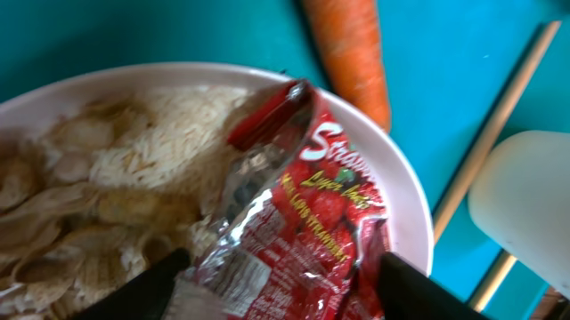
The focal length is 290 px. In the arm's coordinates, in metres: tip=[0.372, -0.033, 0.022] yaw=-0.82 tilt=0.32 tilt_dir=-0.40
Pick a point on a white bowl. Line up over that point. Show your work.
White bowl: at (32, 110)
Going straight down, the gripper lands at: (283, 262)
Gap right in the picture ~ -0.061 m
Gap up in the picture ~ 0.052 m
Picture right, in the arm's axes = (cos(yaw), sin(yaw)) = (cos(-0.82), sin(-0.82)) = (0.682, -0.731)
Picture up, in the arm's axes = (-sin(yaw), cos(yaw)) = (0.731, 0.682)
Move = gap right * picture right + gap up * picture up = -0.061 * (0.682, -0.731) + 0.052 * (0.731, 0.682) = (-0.004, 0.080) m
Target = tip + move = (0.372, -0.033) + (-0.004, 0.080) = (0.368, 0.047) m
Length of the move = sqrt((-0.004)**2 + 0.080**2) = 0.080 m
Lined up to begin with (within 0.02 m)? 0.080 >= 0.02, so no
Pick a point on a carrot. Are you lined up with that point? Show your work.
Carrot: at (343, 19)
Going straight down, the gripper lands at: (283, 262)
Gap right in the picture ~ 0.019 m
Gap up in the picture ~ 0.075 m
Picture right, in the arm's axes = (cos(yaw), sin(yaw)) = (cos(-0.82), sin(-0.82)) = (0.682, -0.731)
Picture up, in the arm's axes = (-sin(yaw), cos(yaw)) = (0.731, 0.682)
Move = gap right * picture right + gap up * picture up = 0.019 * (0.682, -0.731) + 0.075 * (0.731, 0.682) = (0.068, 0.037) m
Target = tip + move = (0.372, -0.033) + (0.068, 0.037) = (0.440, 0.004) m
Length of the move = sqrt(0.068**2 + 0.037**2) = 0.077 m
Lined up (within 0.02 m)? 0.077 >= 0.02, so no
